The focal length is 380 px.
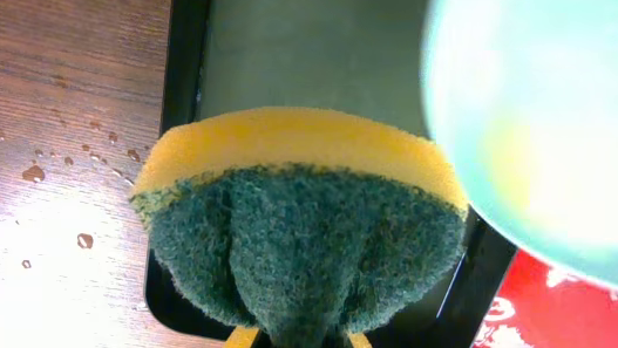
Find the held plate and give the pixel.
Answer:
[564, 128]

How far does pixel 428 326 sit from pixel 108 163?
228 millimetres

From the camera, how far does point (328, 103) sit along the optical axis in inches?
8.27

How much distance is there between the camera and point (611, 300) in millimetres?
246

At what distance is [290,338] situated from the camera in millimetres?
72

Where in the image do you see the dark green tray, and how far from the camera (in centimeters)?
(280, 46), 20.1 centimeters

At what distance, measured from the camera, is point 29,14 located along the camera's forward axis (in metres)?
0.204

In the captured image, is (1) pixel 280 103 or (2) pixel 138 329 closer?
(1) pixel 280 103

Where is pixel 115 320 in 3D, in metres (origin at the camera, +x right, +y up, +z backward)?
(-0.138, -0.104, -0.265)

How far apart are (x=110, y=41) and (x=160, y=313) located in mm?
153

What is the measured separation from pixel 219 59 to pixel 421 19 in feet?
0.348

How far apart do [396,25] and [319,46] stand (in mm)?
41

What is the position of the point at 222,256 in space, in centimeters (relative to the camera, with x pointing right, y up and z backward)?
(-1.6, -1.5, -7.0)

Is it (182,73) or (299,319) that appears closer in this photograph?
(299,319)

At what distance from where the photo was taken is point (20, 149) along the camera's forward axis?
0.227 m

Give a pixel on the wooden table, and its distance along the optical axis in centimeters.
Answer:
[35, 176], 23.2 centimeters

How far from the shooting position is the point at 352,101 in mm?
209

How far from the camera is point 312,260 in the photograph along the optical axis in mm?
66

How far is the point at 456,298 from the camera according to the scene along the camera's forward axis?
0.769 ft

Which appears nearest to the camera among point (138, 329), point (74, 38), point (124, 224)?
point (74, 38)
